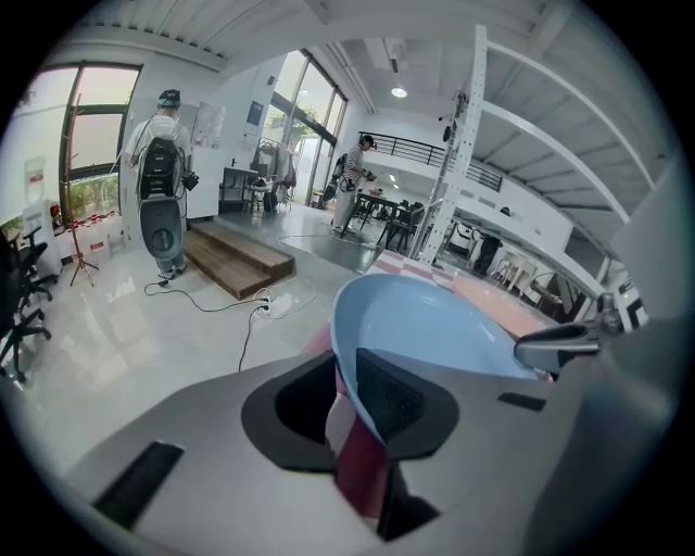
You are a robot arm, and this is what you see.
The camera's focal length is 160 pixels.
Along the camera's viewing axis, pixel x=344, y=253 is 6 feet out.
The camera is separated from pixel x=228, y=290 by 4 feet.
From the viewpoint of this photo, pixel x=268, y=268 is 5 feet away.
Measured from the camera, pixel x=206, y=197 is 6 feet away.
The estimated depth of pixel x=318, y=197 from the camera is 17 feet.
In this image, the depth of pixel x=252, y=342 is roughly 3 feet.
